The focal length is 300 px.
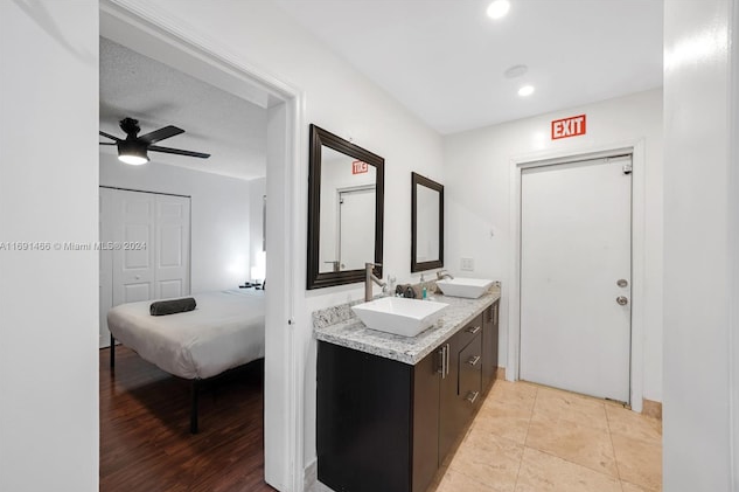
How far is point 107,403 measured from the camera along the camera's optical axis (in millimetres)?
2430

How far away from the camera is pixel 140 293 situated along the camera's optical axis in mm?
4163

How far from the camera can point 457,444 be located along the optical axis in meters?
1.91

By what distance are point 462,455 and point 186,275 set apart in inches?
176

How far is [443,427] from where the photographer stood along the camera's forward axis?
161 cm

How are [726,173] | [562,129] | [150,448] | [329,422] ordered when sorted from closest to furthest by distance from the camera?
1. [726,173]
2. [329,422]
3. [150,448]
4. [562,129]

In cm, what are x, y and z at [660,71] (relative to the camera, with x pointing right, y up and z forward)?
(192, 115, 199)

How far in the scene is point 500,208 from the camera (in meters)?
2.82

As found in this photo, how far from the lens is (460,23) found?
1.58 meters

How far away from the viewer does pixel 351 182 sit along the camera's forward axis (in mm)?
1940

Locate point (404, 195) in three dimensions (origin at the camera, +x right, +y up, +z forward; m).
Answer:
(0.29, 0.41, 2.49)

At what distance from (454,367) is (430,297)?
94 cm

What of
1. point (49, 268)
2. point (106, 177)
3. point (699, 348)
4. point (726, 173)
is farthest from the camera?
point (106, 177)

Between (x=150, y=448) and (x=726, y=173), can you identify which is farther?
(x=150, y=448)

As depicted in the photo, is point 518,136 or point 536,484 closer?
point 536,484

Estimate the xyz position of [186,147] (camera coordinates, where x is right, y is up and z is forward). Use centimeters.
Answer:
(-225, 121, 372)

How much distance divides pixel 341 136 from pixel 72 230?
1.34 meters

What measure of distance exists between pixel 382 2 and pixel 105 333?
4.73 metres

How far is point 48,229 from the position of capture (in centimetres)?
78

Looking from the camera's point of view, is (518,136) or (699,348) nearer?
(699,348)

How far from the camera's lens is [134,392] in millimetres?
2637

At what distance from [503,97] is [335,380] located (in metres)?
2.35

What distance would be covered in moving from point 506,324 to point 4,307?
305cm
